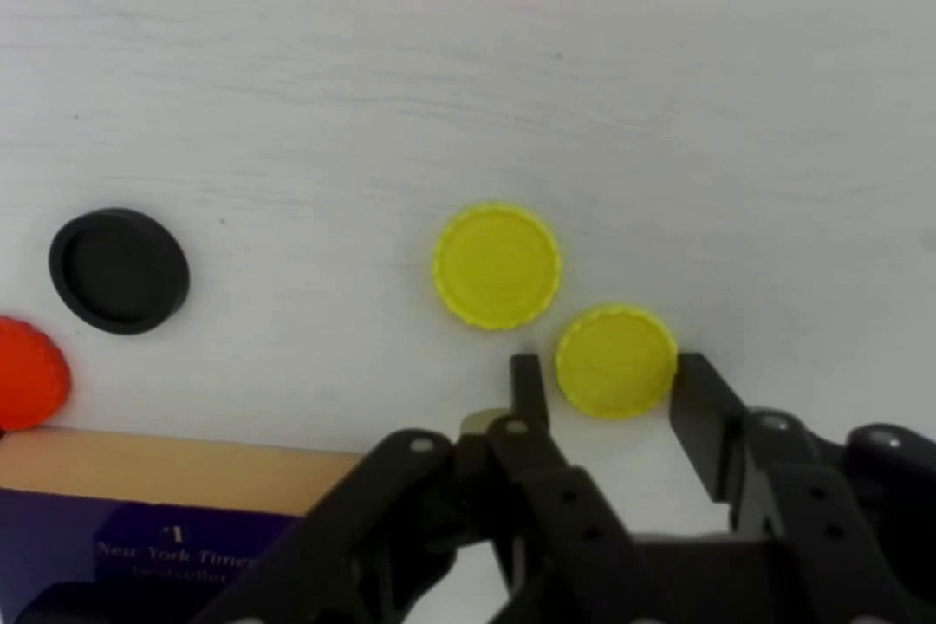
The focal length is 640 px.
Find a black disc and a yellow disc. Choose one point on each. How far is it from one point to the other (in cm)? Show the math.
Black disc: at (119, 270), depth ≈ 15.9 cm
Yellow disc: at (615, 360), depth ≈ 16.2 cm
Gap across the image ≈ 12.7 cm
Depth gap = 16.2 - 15.9 = 0.3 cm
Distance = √(gap across the image² + depth gap²) = √(12.7² + 0.3²) = 12.7 cm
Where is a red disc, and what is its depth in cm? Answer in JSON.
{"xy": [5, 373], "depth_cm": 17.0}
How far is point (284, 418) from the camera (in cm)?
17.8
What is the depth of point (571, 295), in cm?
16.1
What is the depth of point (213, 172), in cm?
15.3
